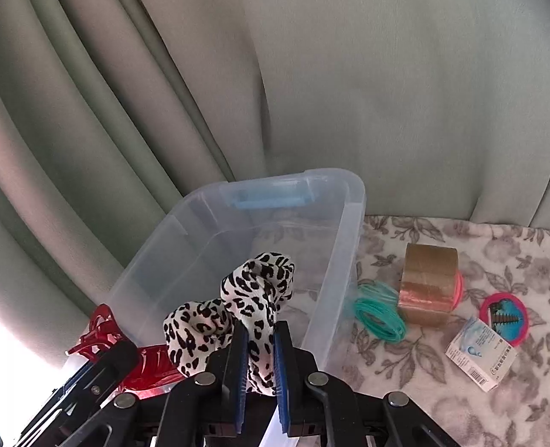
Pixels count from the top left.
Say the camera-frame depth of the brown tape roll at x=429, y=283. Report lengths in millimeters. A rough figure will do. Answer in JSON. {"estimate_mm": 200}
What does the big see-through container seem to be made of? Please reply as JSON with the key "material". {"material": "plastic"}
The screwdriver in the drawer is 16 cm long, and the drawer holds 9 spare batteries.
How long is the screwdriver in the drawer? 16 cm long
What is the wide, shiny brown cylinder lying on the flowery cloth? It looks like a roll of brown packing tape.
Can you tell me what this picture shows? A dark gripper reaches over a clear container with a spotted black-and-white fabric item and something shiny and red near it, while a few small items lie on a flowery cloth in front of a grey-green curtain.
